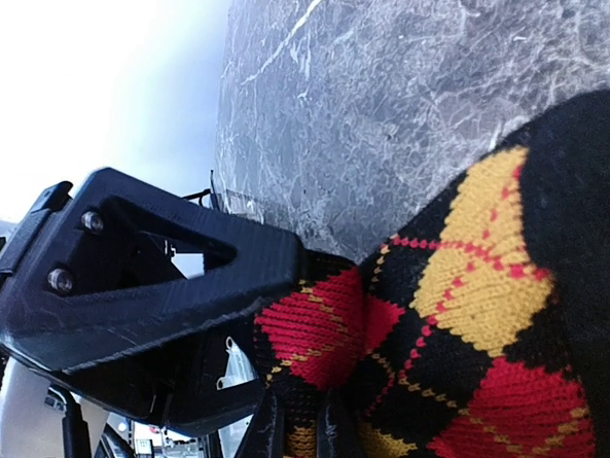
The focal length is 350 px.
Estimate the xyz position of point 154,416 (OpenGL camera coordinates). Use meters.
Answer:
(-0.060, -0.076, -0.119)

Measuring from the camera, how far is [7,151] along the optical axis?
0.547 metres

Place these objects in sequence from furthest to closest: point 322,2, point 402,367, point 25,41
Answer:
point 25,41 > point 322,2 > point 402,367

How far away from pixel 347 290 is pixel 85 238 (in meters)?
0.077

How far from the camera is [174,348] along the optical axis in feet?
0.448

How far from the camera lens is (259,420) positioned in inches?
2.84

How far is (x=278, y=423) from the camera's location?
0.237 feet

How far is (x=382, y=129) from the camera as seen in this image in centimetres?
10.3

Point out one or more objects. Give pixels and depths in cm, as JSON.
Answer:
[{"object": "table", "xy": [391, 101], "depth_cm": 9.7}, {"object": "black argyle sock", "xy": [473, 318], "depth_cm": 6.5}]

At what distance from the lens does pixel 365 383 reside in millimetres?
95

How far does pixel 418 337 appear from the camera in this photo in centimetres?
8.1

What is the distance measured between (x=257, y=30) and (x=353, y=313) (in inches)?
11.19

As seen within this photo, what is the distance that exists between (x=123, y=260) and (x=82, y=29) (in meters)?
0.679

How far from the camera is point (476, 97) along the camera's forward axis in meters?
0.065

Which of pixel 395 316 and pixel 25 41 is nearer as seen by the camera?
pixel 395 316

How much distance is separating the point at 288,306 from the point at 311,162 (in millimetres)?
87

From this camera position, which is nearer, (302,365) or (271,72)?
(302,365)

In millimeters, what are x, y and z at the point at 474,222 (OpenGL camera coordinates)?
(34, 1, -65)
